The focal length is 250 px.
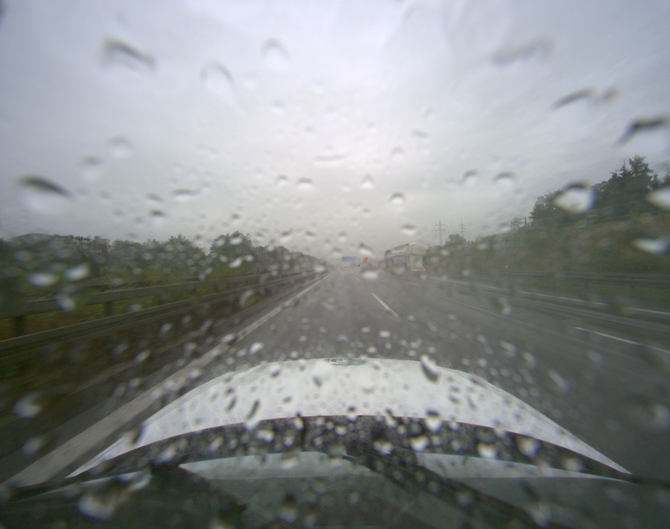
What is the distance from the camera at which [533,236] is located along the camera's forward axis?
25.7m

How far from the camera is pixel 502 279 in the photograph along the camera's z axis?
1913 cm

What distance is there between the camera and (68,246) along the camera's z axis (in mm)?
27643

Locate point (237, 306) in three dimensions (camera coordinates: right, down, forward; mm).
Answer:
(-3636, 1536, 8963)

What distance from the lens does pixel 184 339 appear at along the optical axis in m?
5.61

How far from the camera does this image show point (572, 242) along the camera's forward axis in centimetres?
2048

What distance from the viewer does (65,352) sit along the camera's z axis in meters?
3.95

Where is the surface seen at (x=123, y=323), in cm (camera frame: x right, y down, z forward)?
(-392, 107, 453)

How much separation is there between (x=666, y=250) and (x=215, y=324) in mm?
22109

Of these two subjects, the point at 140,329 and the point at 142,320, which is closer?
the point at 142,320

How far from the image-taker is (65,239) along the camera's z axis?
28.6 metres

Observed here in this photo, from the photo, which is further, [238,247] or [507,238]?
[238,247]

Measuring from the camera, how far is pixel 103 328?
4.19m

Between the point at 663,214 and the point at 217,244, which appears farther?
the point at 217,244

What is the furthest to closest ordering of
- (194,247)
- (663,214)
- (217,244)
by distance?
1. (217,244)
2. (194,247)
3. (663,214)

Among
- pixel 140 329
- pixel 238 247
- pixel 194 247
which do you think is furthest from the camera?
pixel 238 247

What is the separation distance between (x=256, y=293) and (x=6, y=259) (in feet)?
92.4

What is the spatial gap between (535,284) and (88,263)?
1727 inches

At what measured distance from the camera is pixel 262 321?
6.99 m

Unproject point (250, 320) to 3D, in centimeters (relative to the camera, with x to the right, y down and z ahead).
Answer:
(-240, 155, 677)

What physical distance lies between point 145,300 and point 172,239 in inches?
1898

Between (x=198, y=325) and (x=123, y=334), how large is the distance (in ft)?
5.66

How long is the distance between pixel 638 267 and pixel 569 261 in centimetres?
412
